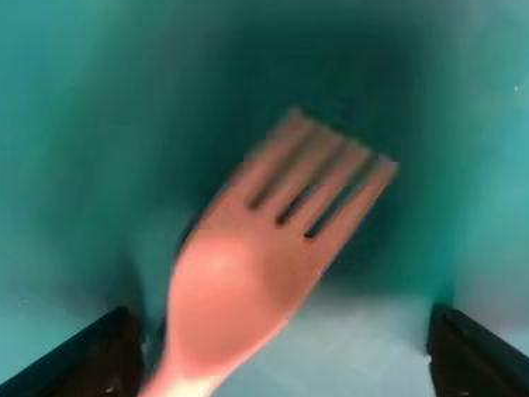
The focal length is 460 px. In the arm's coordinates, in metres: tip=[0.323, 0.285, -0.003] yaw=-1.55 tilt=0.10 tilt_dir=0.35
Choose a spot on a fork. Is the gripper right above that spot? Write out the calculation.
Fork: pixel (283, 216)
Spot straight below the gripper: (283, 327)
Error right in the picture ~ 0.000 m
Error up in the picture ~ 0.027 m
Picture right, in the arm's axes = (cos(yaw), sin(yaw)) = (cos(-1.55), sin(-1.55)) = (0.021, -1.000)
Picture up, in the arm's axes = (-sin(yaw), cos(yaw)) = (1.000, 0.021)
Move = error right * picture right + error up * picture up = 0.000 * (0.021, -1.000) + 0.027 * (1.000, 0.021) = (0.027, 0.001) m
New position = tip + move = (0.323, 0.285) + (0.027, 0.001) = (0.350, 0.286) m
Length of the move = sqrt(0.027**2 + 0.001**2) = 0.027 m
Lined up (within 0.02 m)? 0.027 >= 0.02, so no
